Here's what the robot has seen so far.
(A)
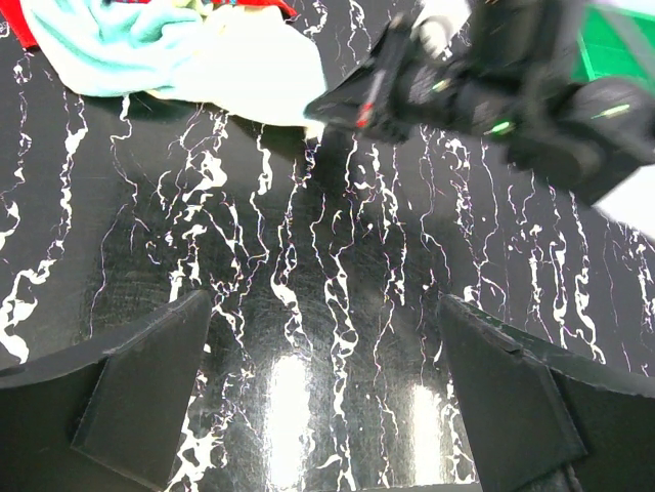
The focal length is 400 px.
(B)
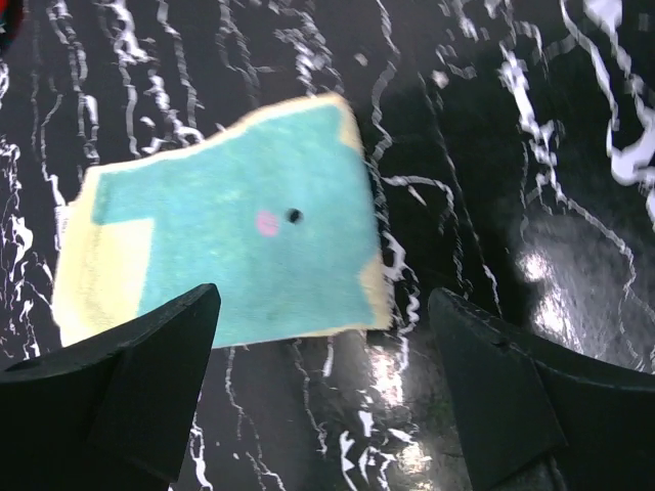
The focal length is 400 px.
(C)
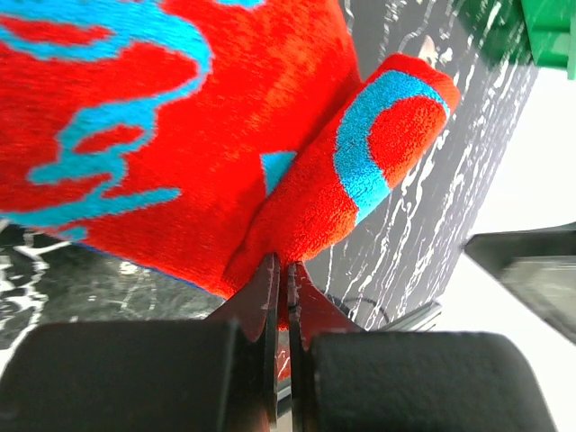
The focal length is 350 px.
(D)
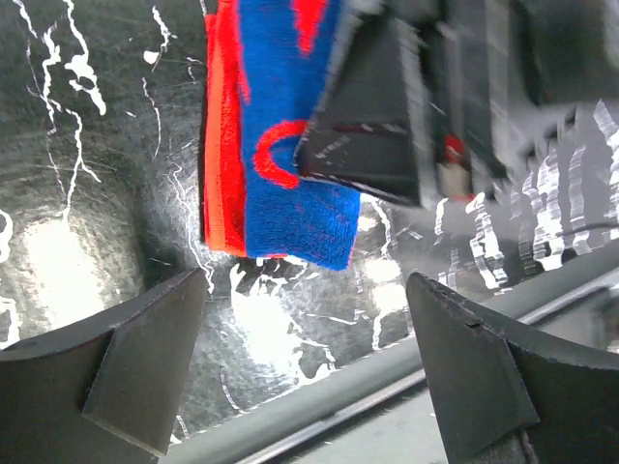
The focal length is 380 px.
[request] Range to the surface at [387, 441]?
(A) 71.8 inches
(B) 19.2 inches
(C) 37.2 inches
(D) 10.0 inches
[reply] (D) 10.0 inches
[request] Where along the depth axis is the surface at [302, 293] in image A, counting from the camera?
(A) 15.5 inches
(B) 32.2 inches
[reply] (A) 15.5 inches
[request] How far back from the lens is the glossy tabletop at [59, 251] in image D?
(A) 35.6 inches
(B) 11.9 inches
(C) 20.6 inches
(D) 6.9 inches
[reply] (D) 6.9 inches
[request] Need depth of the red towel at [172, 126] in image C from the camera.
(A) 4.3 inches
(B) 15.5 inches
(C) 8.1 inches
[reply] (A) 4.3 inches
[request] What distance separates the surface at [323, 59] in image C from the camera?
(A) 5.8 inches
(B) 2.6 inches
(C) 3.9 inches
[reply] (A) 5.8 inches
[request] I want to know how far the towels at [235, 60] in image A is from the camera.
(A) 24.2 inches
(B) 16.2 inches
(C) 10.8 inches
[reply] (B) 16.2 inches
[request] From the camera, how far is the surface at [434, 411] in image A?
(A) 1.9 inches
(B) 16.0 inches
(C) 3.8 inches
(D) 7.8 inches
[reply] (B) 16.0 inches
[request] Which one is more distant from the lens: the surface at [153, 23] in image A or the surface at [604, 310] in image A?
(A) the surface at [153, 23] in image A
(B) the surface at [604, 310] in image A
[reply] (B) the surface at [604, 310] in image A
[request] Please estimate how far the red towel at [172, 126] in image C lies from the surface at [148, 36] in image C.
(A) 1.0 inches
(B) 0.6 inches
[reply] (A) 1.0 inches
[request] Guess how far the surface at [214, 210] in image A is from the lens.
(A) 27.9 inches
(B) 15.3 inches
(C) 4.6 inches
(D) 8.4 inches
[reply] (B) 15.3 inches
